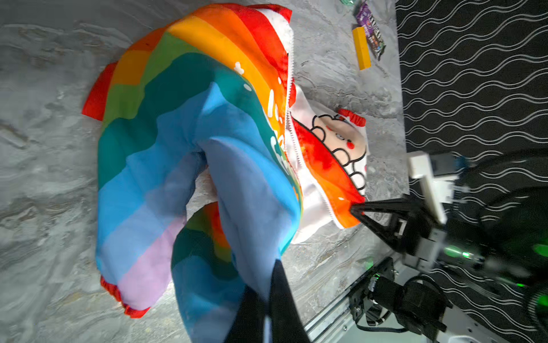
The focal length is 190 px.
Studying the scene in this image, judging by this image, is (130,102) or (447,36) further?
(447,36)

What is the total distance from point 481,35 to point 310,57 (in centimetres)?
47.4

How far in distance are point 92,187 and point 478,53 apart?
843mm

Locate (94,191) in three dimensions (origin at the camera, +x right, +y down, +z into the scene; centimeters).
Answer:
(-20.1, 3.3, 21.9)

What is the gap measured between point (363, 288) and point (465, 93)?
2.276 ft

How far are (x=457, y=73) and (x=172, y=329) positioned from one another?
0.83m

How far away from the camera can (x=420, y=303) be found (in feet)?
1.32

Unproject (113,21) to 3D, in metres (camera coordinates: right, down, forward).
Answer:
(-0.186, -0.155, 0.226)

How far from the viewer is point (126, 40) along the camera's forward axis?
9.18 inches

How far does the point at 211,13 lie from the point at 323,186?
25.0cm

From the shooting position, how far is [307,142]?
0.961 ft

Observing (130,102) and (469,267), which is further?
(469,267)

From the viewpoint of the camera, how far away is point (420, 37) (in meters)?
0.59

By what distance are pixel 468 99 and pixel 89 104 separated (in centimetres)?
80.8

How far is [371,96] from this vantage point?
517mm

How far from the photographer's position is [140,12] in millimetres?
241

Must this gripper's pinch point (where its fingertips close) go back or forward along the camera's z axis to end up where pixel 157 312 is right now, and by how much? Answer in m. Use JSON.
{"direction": "back", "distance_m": 0.027}

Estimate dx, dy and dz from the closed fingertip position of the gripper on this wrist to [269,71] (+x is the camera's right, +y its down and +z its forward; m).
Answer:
(0.001, -0.132, 0.091)

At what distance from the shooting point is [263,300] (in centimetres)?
6.5

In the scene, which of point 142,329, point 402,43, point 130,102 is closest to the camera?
point 142,329

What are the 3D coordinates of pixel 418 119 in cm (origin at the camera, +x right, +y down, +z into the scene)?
(48.7, -12.8, 62.6)

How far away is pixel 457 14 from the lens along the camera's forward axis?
1.691ft

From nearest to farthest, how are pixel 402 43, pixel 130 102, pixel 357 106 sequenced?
pixel 130 102, pixel 357 106, pixel 402 43

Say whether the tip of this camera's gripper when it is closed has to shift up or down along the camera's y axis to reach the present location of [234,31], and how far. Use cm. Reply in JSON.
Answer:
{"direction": "up", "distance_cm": 15.6}

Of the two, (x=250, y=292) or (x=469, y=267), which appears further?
(x=469, y=267)

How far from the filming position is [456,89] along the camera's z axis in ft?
1.77

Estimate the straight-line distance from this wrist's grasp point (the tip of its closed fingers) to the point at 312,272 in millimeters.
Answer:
365
